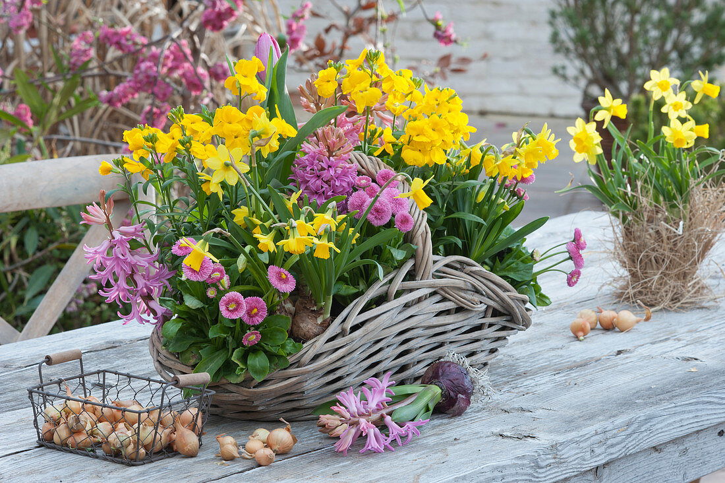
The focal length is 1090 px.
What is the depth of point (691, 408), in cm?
134.9
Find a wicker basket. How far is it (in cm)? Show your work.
Location: (381, 333)
Edge pixels: (212, 400), (508, 284)
Size in the image = √((508 - 212)² + (400 - 284)²) = 318 px
True size ≈ 37.3 cm
Distance from the camera = focal length · true size / size in the image = 1090 · 37.3 / 318 = 127.9 cm
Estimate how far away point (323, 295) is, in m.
1.22
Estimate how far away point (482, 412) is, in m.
1.31
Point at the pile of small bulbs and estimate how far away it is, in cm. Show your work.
Location: (120, 427)
Edge pixels: (45, 422), (198, 433)
Size in the image = √((198 - 45)² + (433 - 422)²) = 153 px
True size ≈ 17.0 cm
Distance from the camera = focal length · true size / size in the image = 1090 · 17.0 / 153 = 121.1 cm
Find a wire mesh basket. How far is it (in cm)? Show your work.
Location: (117, 412)
Edge pixels: (33, 408), (207, 416)
Size in the image = √((207 - 33)² + (416 - 408)²) = 174 px
True size ≈ 19.3 cm
Distance from the camera = focal length · true size / size in the image = 1090 · 19.3 / 174 = 120.9 cm
